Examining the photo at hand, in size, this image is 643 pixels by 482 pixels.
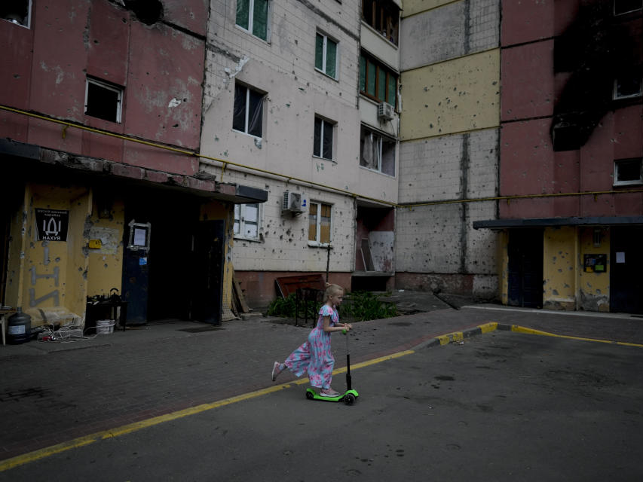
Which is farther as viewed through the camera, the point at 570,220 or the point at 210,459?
the point at 570,220

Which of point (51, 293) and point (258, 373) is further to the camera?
point (51, 293)

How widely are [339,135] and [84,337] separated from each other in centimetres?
1124

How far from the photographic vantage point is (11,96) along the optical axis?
27.4 feet

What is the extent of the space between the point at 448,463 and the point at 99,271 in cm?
810

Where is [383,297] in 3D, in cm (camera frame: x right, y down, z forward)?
(243, 219, 1725)

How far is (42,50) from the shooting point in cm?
871

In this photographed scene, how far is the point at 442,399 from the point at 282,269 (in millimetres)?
9534

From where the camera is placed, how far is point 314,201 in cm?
1558

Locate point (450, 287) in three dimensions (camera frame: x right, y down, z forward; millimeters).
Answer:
(5282, 1896, 17971)

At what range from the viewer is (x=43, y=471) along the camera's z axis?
10.6ft

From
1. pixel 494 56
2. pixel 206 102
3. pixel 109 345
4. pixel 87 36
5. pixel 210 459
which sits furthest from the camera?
pixel 494 56

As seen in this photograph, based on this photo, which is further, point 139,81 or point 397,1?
point 397,1

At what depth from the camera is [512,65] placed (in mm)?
16922

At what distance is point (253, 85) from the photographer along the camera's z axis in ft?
43.4

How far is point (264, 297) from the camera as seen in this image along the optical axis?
44.1 feet

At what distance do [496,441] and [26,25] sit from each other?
10.4 meters

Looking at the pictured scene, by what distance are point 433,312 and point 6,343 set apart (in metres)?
10.6

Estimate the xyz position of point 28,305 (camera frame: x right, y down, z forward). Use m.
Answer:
(-5.15, 1.13, 8.02)

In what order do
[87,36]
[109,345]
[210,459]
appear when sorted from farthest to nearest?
[87,36]
[109,345]
[210,459]

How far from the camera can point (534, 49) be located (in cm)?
1643

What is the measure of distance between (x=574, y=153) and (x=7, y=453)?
673 inches

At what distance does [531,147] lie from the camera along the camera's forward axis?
16343 millimetres
